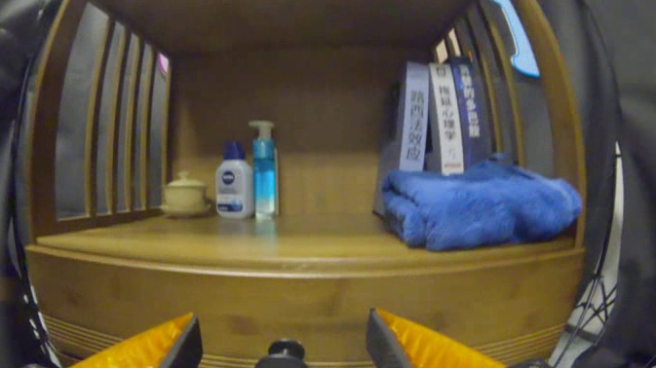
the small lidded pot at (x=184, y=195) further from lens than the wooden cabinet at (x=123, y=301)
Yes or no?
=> yes
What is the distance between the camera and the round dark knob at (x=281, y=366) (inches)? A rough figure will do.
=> 7 in
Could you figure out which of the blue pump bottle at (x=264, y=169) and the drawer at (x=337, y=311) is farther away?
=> the blue pump bottle
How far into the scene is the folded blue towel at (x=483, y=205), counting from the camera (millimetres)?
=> 243 mm
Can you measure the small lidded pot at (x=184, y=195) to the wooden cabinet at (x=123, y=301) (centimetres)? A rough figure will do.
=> 31 cm
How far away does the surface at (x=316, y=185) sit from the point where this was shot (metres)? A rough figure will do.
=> 0.62 m
